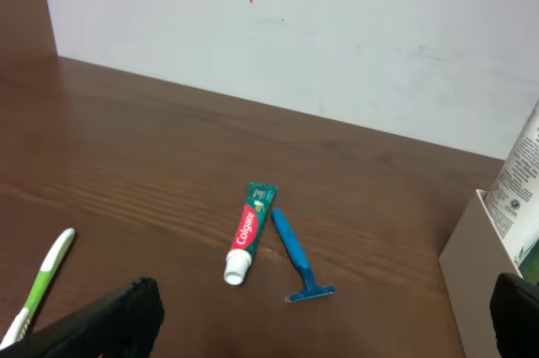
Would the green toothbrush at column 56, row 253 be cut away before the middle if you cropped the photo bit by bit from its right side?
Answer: no
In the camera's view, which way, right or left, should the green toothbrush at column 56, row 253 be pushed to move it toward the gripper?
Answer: right
